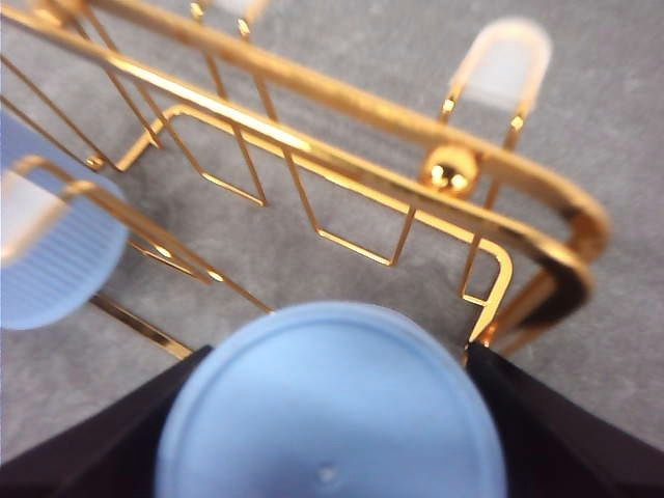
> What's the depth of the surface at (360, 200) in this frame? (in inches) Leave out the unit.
10.4
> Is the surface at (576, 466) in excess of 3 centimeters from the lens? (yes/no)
Yes.
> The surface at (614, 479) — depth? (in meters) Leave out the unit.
0.067
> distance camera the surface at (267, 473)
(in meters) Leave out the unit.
0.081
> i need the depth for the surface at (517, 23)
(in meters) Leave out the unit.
0.301
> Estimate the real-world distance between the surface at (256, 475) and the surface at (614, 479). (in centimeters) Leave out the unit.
5.6
